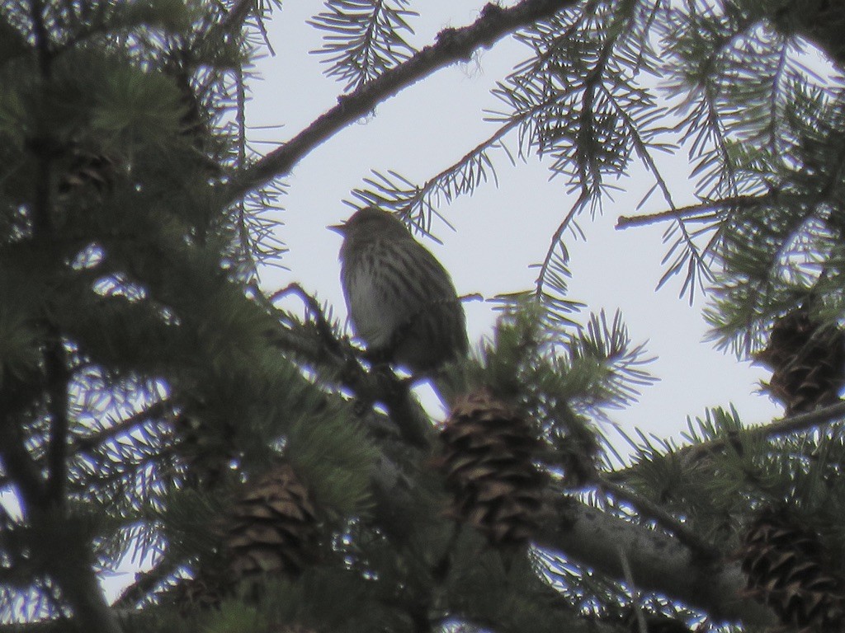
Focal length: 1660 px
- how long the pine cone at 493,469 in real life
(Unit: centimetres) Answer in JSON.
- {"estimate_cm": 7.0}
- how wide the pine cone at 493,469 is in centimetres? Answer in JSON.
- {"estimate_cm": 4.1}
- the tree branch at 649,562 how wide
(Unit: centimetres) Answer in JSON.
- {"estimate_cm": 3.6}
